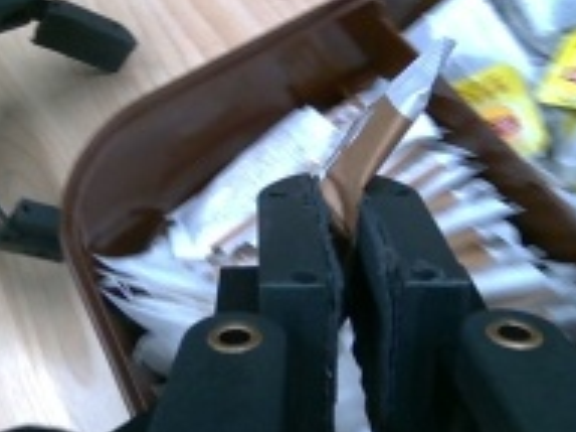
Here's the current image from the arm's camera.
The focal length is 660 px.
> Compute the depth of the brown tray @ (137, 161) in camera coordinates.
21.3 centimetres.
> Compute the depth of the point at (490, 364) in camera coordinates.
6.6 centimetres.
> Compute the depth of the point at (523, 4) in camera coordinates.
22.6 centimetres.
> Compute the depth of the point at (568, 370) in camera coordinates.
6.5 centimetres.
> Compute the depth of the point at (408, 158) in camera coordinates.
21.2 centimetres.
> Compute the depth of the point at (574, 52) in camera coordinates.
21.8 centimetres.
